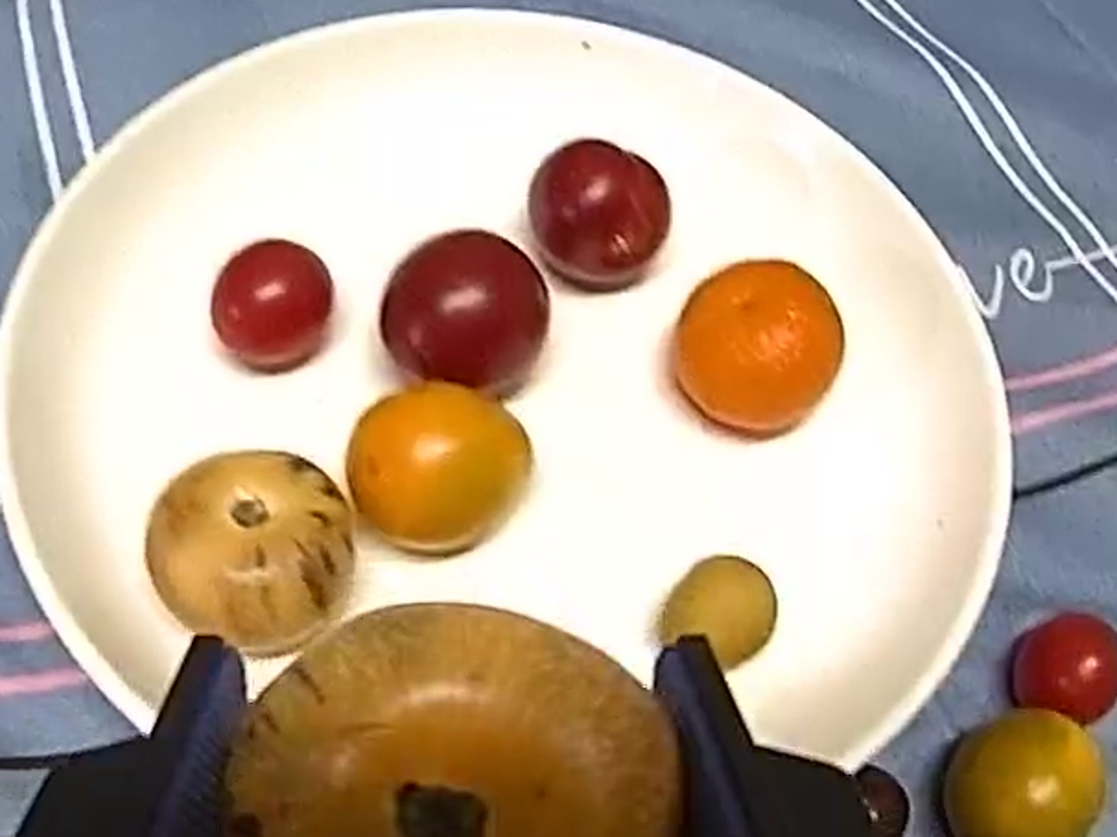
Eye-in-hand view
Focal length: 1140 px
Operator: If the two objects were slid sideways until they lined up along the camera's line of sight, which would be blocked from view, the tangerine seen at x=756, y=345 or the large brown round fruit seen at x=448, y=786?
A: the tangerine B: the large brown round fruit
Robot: A: the tangerine
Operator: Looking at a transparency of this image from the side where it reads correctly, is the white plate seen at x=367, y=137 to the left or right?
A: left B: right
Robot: A: left
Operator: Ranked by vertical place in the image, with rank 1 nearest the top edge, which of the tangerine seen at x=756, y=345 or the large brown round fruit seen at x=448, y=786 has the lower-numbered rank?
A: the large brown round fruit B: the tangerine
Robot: B: the tangerine
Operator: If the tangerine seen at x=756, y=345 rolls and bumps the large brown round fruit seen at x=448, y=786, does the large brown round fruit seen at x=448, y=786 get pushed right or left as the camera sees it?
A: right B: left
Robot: B: left
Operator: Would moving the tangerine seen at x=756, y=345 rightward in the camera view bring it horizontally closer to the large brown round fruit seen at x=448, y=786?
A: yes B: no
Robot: B: no
